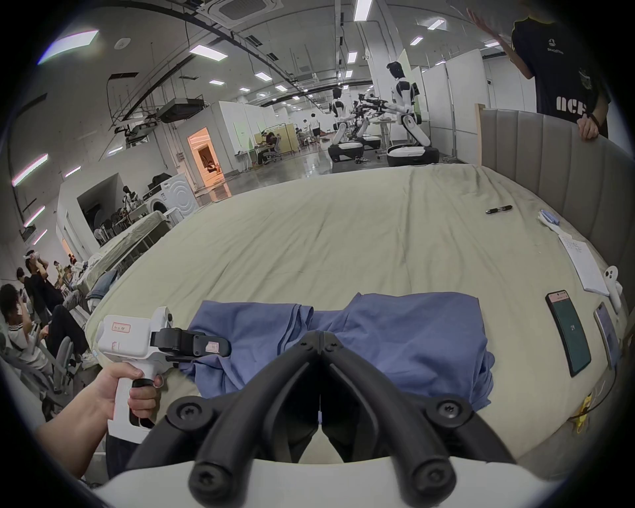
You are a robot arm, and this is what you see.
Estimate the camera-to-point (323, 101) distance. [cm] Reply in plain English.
It's roughly 584.4 cm from the lens.
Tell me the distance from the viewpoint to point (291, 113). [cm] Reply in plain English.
I'd estimate 619.7 cm.
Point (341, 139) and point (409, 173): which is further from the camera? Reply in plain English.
Point (341, 139), by depth.
